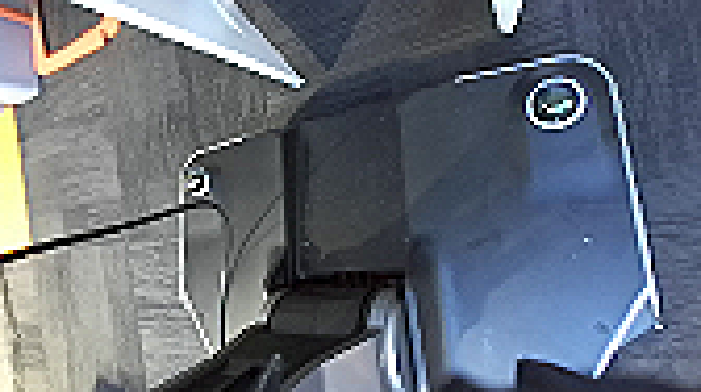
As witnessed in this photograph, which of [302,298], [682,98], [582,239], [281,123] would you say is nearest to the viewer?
[582,239]

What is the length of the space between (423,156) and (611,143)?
7.68 inches

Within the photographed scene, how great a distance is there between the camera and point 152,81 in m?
1.078

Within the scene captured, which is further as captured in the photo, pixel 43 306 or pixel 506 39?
pixel 43 306

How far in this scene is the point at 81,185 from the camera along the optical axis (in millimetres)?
1265

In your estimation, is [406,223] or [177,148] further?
[177,148]

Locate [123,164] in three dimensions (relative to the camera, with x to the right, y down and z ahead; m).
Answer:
(-0.693, -0.111, 1.157)

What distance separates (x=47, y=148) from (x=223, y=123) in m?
0.866

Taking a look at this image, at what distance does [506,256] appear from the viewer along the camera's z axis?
408 millimetres

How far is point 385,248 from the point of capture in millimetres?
503

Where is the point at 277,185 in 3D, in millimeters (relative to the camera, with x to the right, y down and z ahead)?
(-98, -22, 568)

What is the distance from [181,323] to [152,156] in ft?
1.655

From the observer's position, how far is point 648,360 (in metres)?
0.594

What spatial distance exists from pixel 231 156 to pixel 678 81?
71.7 centimetres

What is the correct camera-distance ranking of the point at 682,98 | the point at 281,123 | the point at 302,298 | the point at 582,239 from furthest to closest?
the point at 281,123 > the point at 682,98 > the point at 302,298 > the point at 582,239

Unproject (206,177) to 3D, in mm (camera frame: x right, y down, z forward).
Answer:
(-230, -38, 626)

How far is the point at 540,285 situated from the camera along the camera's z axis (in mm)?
391

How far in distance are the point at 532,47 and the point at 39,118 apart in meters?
1.641

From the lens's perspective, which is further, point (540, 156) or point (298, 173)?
point (298, 173)

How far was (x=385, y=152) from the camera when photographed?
1.734 ft

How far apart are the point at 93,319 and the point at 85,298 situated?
8.0 cm

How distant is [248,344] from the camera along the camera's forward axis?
392 millimetres

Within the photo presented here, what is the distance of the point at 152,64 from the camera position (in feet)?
3.522
